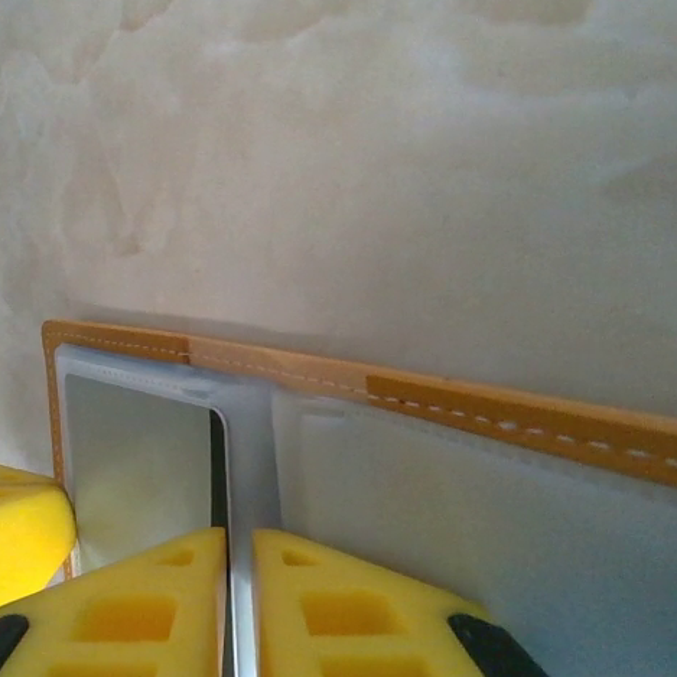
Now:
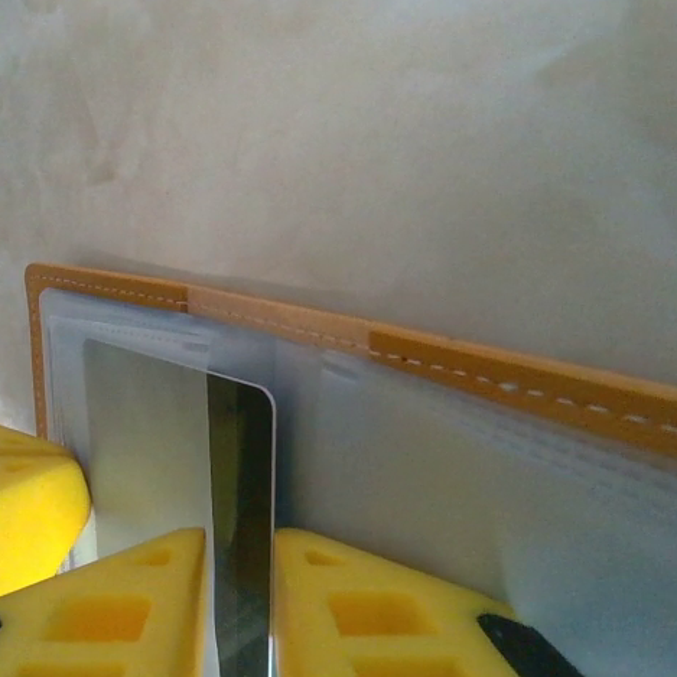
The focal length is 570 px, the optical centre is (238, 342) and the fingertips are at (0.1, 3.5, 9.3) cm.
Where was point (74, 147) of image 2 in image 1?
[99, 218]
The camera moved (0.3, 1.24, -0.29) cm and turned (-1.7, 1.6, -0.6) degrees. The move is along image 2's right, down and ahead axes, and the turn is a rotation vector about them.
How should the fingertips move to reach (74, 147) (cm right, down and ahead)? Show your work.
Match in image 1: (99, 218)
Lens distortion: small
With the camera's turn undone = (99, 218) rotated by (1.7, -1.6, 0.6) degrees = (82, 198)
Parallax in y = 198 - 147 = 51 px
Pixels from centre = 198 - 342 = -144 px
Depth = (focal length * move down - pixels from centre * move ahead) / parallax = (570 * 1.24 - (-144) * (-0.29)) / 51 = (706.8 - 41.76) / 51 = 665.04 / 51 = 13.0 cm
Right of the camera = (x - centre x) * depth / focal length = (74 - 238) * 13.0 / 570 = -3.7 cm
Down from the camera = (y - centre y) * depth / focal length = (147 - 342) * 13.0 / 570 = -4.4 cm
From the fingertips = (right, down, depth) - fingertips = (-3.7, -4.4, 13.0) - (0.1, 3.5, 9.3) = (-3.8, -7.9, 3.7) cm
Is that point where the fingertips would close? no
